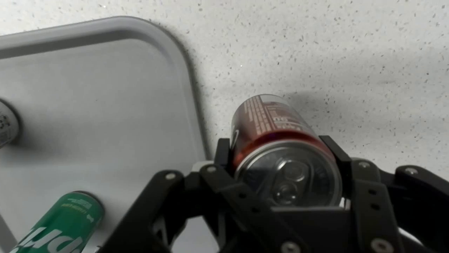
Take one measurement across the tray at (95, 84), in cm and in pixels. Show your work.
Physical span: about 20.1 cm
Edge pixels: (21, 134), (200, 134)
Apparent span = 200 - 21 = 179 px
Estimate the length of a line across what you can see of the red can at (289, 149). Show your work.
Physical span: about 5.0 cm
Edge pixels: (232, 149), (330, 150)
Apparent span = sqrt((330 - 232)^2 + (150 - 149)^2) = 98 px
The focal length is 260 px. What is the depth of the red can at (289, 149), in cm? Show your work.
Distance from the camera = focal length * physical span / apparent span = 260 * 5.0 / 98 = 13.3 cm
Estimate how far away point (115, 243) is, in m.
0.081
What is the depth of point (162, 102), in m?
0.270
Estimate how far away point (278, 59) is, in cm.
25.4
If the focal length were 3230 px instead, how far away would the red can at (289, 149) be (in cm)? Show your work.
Distance from the camera = focal length * physical span / apparent span = 3230 * 5.0 / 98 = 164.8 cm
